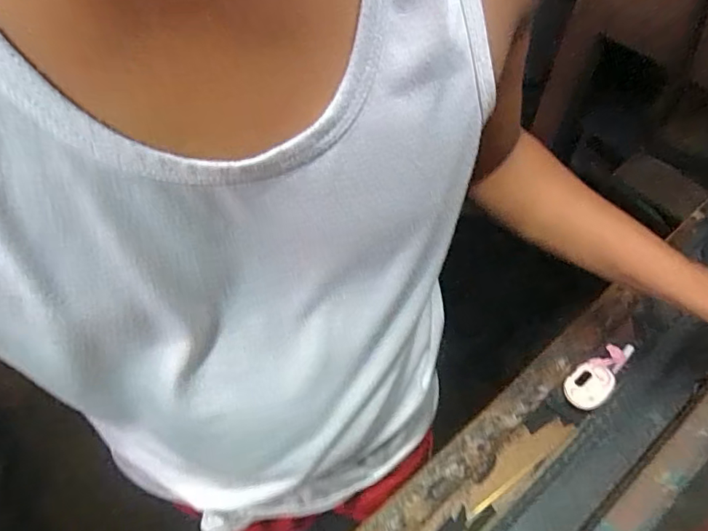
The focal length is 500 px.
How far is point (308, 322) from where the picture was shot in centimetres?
30.2

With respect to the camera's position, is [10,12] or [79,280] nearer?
[10,12]

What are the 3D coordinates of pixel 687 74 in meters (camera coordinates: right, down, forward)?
(0.718, -0.411, 1.035)

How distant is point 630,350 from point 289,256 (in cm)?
47.5

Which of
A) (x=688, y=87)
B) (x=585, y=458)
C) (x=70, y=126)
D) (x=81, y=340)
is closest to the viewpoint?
(x=70, y=126)

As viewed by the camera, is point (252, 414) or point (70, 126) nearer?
point (70, 126)

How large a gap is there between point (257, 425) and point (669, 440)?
35.2cm

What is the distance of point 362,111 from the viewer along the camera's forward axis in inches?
8.51

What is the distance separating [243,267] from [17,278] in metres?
0.092

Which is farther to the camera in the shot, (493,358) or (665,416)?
(493,358)

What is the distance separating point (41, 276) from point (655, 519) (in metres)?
0.443

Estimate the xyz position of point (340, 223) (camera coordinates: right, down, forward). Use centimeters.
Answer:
(-0.6, -2.1, 25.2)

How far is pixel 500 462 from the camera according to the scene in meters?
0.513

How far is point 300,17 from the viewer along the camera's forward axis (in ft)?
0.619

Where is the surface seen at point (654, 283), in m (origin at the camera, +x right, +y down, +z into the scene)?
(0.257, 0.015, 0.413)

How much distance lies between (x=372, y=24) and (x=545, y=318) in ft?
1.549

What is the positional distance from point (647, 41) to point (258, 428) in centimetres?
117.3

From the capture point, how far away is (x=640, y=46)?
1.085 meters

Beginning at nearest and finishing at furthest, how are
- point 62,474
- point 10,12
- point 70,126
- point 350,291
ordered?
point 10,12 → point 70,126 → point 350,291 → point 62,474

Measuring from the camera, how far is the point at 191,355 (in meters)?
0.288

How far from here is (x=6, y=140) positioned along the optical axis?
0.589 feet

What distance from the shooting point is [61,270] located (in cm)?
21.4

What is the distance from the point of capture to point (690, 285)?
393 millimetres
